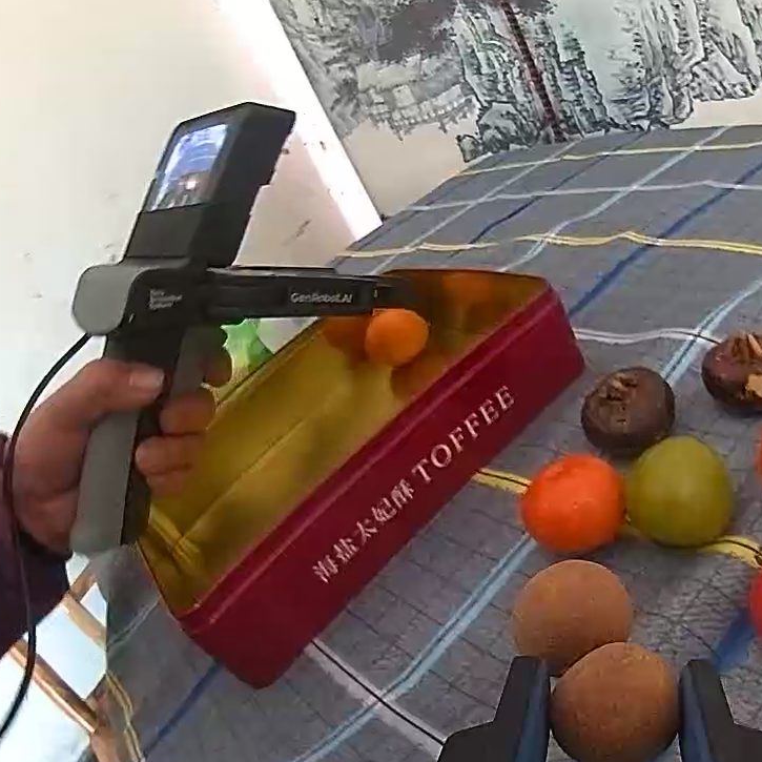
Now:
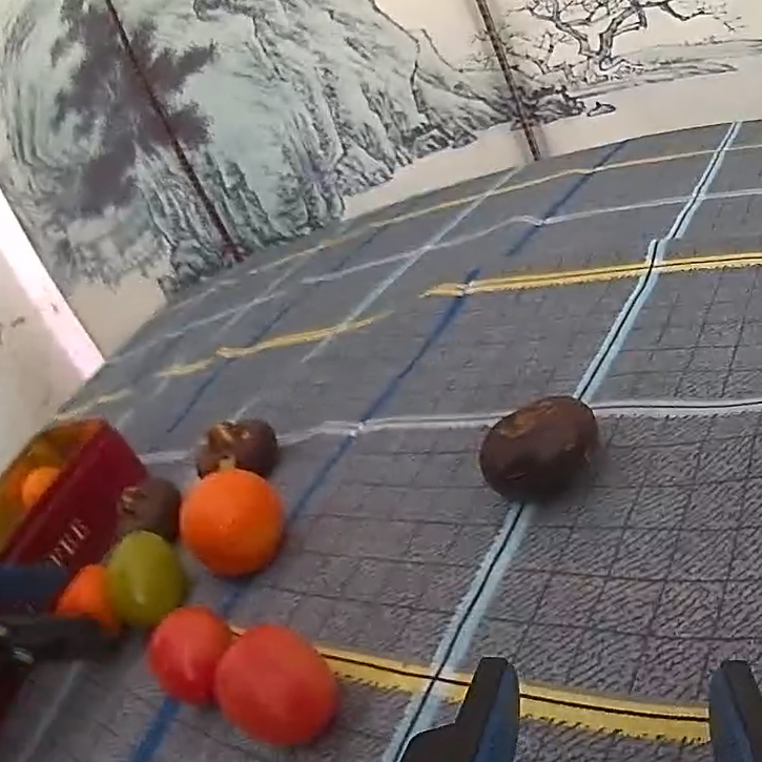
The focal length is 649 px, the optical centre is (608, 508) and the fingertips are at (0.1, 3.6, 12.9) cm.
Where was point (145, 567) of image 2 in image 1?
[699, 482]
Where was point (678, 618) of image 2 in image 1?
out of view
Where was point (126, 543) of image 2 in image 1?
[669, 448]
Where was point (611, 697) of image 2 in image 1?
out of view
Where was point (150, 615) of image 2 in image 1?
[694, 536]
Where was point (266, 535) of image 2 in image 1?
out of view
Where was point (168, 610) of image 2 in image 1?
[720, 535]
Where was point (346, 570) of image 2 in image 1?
out of view
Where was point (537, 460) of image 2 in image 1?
out of view
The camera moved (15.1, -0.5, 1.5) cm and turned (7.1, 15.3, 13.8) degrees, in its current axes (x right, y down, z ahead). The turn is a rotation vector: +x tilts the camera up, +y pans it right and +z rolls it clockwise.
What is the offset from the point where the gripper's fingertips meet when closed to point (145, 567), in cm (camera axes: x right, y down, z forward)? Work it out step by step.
In image 1: (699, 482)
Lens distortion: too large to triangulate
Estimated depth ≈ 19.8 cm
Right of the camera ≈ -17.5 cm
Down from the camera ≈ 2.2 cm
From the fingertips = (right, down, depth) − fingertips = (-17.5, 2.2, 19.8) − (0.1, 3.6, 12.9) = (-17.6, -1.4, 6.9) cm
Between the fingers? no
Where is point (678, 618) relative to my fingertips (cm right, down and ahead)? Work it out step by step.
In image 1: out of view, so can't triangulate
Estimated depth ≈ 15.7 cm
Right of the camera = (x − centre x) × depth ÷ focal length = (678 − 608) × 15.7 ÷ 649 = 1.7 cm
Down from the camera = (y − centre y) × depth ÷ focal length = (618 − 508) × 15.7 ÷ 649 = 2.7 cm
From the fingertips = (right, down, depth) − fingertips = (1.7, 2.7, 15.7) − (0.1, 3.6, 12.9) = (1.6, -0.9, 2.8) cm
Between the fingers? no
